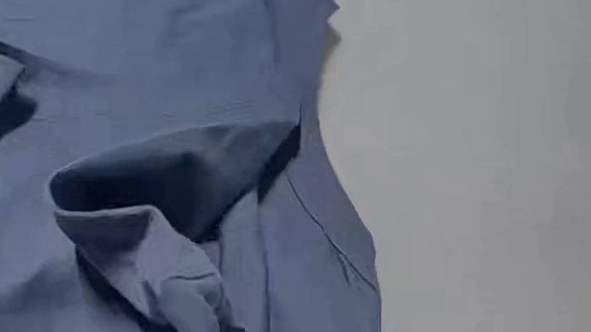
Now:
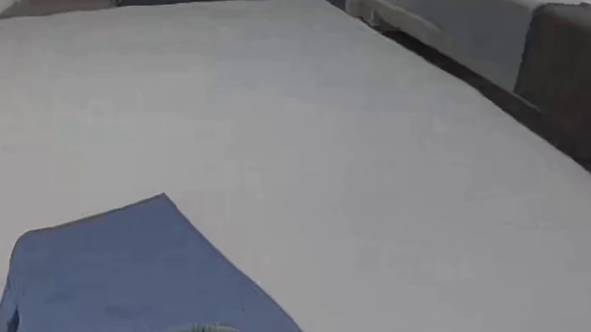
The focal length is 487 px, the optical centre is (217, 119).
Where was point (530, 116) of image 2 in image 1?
out of view
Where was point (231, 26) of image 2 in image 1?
out of view
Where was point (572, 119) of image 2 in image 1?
out of view
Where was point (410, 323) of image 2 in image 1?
out of view
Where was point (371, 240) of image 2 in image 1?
out of view
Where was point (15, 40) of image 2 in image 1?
out of view
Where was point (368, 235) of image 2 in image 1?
out of view
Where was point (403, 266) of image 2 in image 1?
out of view
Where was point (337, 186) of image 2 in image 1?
out of view
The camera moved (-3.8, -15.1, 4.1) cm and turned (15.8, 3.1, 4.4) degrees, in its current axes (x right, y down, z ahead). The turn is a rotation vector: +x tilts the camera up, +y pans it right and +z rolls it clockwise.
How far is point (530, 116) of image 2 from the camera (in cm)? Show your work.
Match in image 1: out of view, so can't triangulate
Estimated depth ~ 156.6 cm
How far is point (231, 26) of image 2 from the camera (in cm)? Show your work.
Match in image 1: out of view, so can't triangulate
Estimated depth ~ 106.2 cm
